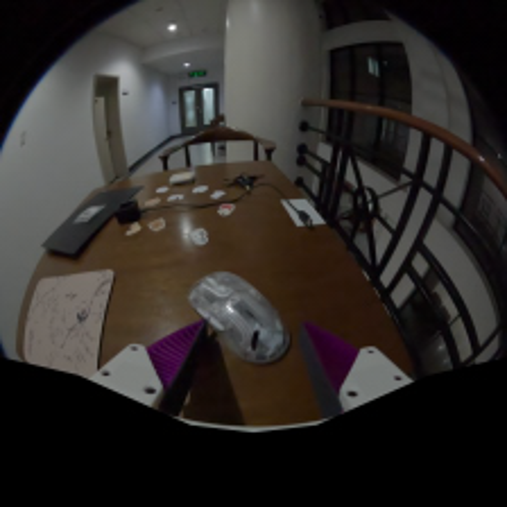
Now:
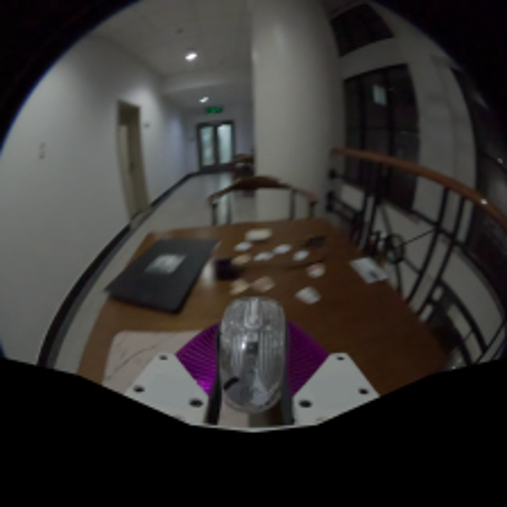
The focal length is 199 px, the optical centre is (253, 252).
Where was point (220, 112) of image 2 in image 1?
[204, 75]
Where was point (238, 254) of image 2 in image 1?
[152, 197]
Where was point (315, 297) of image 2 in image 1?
[206, 238]
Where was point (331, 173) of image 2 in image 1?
[302, 125]
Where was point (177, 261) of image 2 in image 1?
[97, 209]
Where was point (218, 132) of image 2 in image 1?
[202, 94]
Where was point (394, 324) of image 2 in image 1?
[315, 286]
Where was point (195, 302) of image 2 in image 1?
[93, 246]
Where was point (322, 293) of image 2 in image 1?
[218, 233]
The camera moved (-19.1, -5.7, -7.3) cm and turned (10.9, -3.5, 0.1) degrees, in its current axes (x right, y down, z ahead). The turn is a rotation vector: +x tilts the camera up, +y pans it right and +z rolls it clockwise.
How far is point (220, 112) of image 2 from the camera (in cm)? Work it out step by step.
Same point in image 1: (204, 75)
Lens distortion: too large to triangulate
Depth ≈ 547.9 cm
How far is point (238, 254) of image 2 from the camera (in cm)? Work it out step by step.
Same point in image 1: (152, 197)
Lens distortion: too large to triangulate
Depth ≈ 55.9 cm
